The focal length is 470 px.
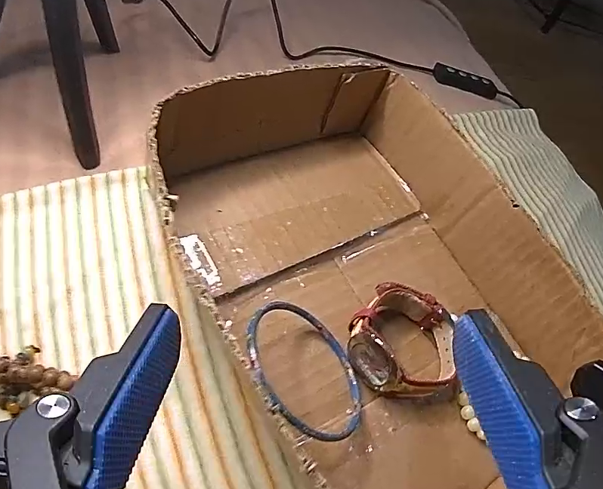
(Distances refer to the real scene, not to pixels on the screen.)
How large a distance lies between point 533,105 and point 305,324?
114.6cm

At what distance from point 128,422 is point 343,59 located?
36.5cm

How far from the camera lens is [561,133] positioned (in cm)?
107.3

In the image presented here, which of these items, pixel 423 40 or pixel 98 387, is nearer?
pixel 98 387

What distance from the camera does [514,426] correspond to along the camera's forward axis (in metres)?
0.078

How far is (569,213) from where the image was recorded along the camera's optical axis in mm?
349

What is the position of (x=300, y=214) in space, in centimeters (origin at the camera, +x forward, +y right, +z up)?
(27.0, -0.1, 1.7)

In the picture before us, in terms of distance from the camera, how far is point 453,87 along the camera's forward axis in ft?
1.352

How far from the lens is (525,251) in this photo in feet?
0.817

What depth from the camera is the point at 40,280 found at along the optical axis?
0.211 metres

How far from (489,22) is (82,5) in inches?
55.04

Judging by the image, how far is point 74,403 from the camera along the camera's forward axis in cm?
7.8

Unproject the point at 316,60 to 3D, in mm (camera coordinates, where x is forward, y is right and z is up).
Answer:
(372, 12, 155)

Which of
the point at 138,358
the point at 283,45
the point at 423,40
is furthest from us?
the point at 423,40

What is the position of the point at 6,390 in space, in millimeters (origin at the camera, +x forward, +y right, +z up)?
(176, -135, -71)

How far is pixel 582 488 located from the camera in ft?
0.185

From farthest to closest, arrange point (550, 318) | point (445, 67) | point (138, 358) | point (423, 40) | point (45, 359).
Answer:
point (423, 40) > point (445, 67) > point (550, 318) > point (45, 359) > point (138, 358)

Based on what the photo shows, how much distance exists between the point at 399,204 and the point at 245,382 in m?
0.166

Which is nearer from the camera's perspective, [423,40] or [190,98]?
[190,98]

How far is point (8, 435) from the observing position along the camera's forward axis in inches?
2.64

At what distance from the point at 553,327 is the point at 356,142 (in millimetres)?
180

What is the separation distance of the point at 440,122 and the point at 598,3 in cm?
250.1

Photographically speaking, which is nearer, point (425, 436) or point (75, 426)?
point (75, 426)
